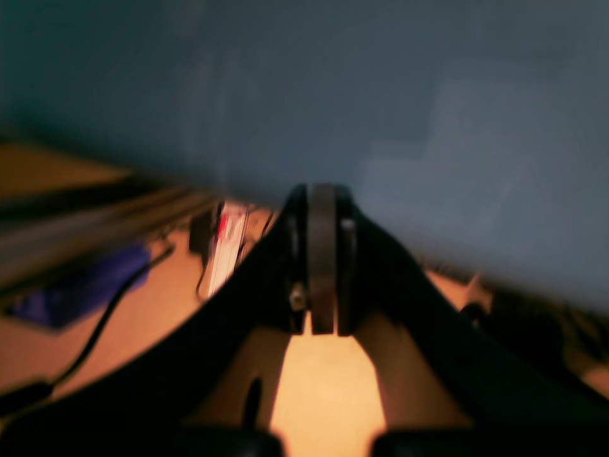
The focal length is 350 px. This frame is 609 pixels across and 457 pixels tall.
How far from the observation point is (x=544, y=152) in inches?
6.21

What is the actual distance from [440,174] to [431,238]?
0.033 m

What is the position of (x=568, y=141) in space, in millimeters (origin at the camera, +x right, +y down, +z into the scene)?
(125, -41, 155)

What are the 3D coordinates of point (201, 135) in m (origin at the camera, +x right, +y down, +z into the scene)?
(-0.050, -0.046, 0.175)

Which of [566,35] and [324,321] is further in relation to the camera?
[566,35]

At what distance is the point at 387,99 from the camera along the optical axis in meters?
0.161

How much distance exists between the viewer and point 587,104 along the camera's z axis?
0.151 m

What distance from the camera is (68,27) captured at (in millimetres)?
170

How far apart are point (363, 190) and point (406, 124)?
37mm

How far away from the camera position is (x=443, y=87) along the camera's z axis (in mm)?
157

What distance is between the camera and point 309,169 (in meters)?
0.172

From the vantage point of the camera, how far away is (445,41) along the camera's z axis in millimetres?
153

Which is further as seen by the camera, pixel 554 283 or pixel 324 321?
pixel 554 283

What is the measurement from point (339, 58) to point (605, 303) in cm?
18.5

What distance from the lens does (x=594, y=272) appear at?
16.8cm

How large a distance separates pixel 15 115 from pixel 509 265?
0.260 m

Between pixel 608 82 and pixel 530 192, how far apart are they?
0.191 ft

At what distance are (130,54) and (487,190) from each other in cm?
18.3

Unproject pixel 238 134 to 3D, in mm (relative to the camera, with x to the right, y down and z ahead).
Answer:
(-32, -46, 173)

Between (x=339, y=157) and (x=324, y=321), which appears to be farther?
(x=339, y=157)

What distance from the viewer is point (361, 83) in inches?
6.35
